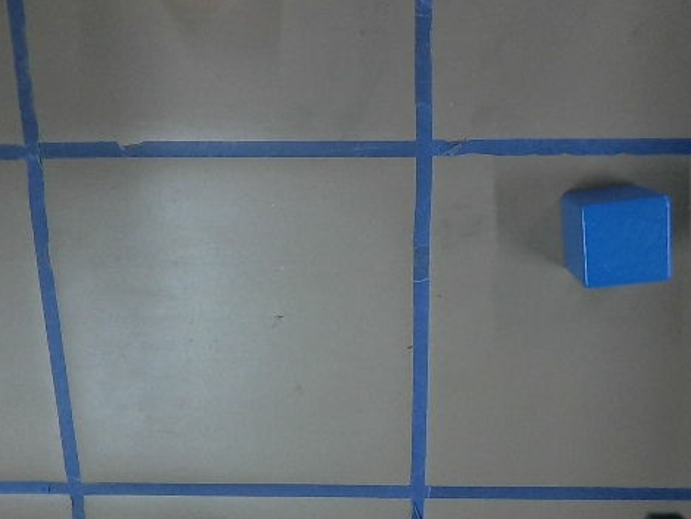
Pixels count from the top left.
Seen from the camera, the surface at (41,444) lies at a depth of 19in.
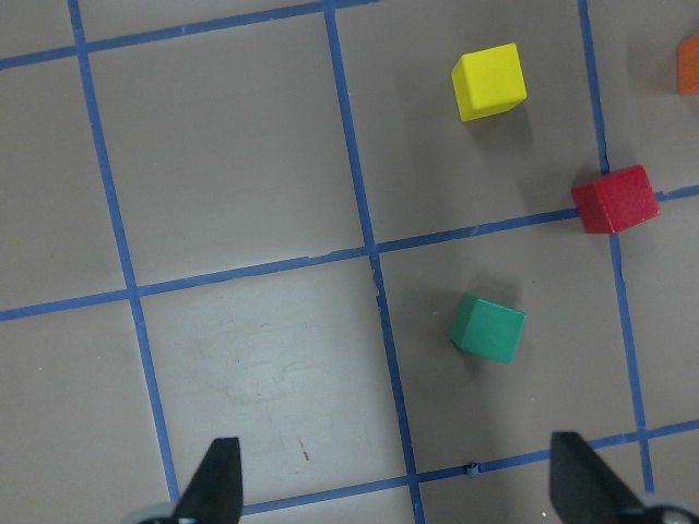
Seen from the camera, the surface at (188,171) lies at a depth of 19in.
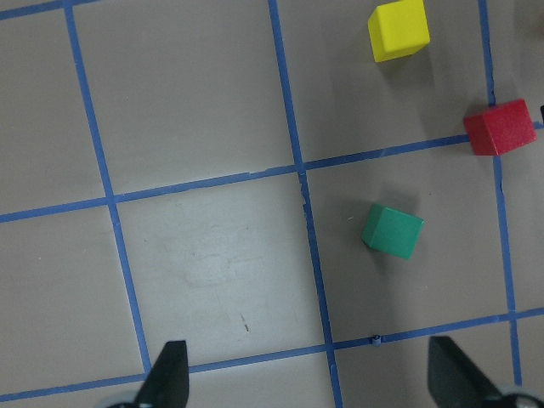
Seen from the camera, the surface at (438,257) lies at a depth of 20in.
